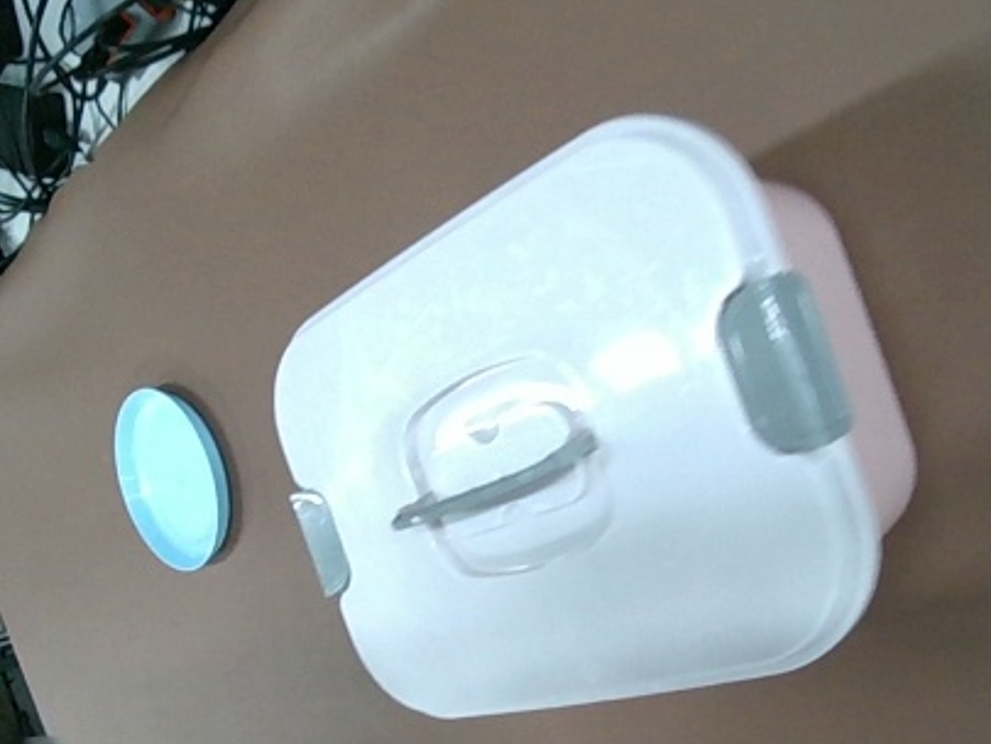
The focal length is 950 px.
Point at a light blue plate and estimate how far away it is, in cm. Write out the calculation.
Location: (170, 468)
Edge pixels: (146, 389), (198, 565)
Span in the image = √((198 − 146)² + (565 − 389)²) = 184 px
Physical span ≈ 18.0 cm
Distance = focal length × physical span / span in the image = 950 × 18.0 / 184 = 92.9 cm
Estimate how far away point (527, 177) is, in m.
0.41
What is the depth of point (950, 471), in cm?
47.7
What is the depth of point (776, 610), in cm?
38.3
